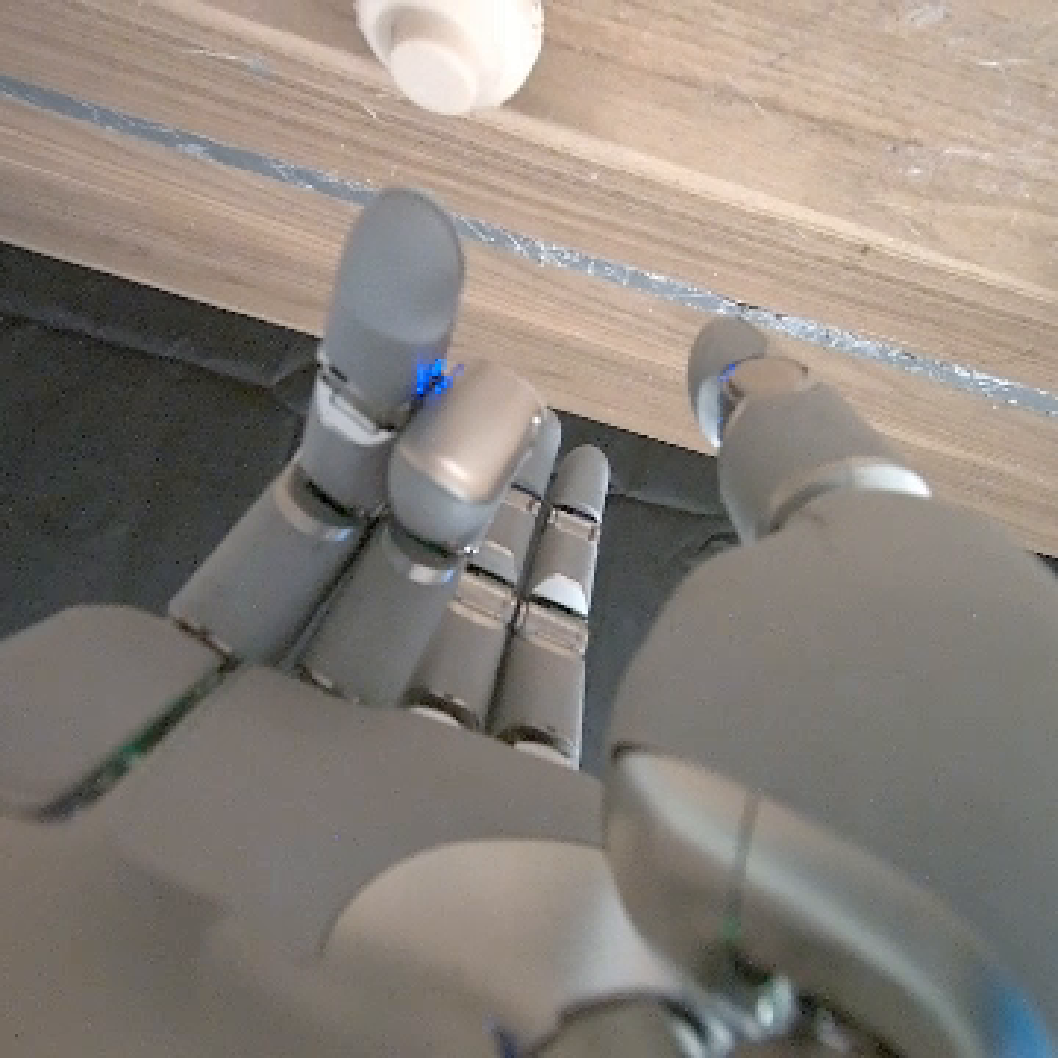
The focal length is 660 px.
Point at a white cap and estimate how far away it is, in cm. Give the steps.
Position in the image: (459, 45)
Edges: (380, 57), (536, 57)
Span in pixels = 536 - 380 = 156 px
Real span ≈ 4.1 cm
Distance from the camera = focal length * real span / span in pixels = 660 * 4.1 / 156 = 17.3 cm
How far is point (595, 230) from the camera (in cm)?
27.4
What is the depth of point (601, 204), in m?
0.25
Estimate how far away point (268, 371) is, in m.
0.53
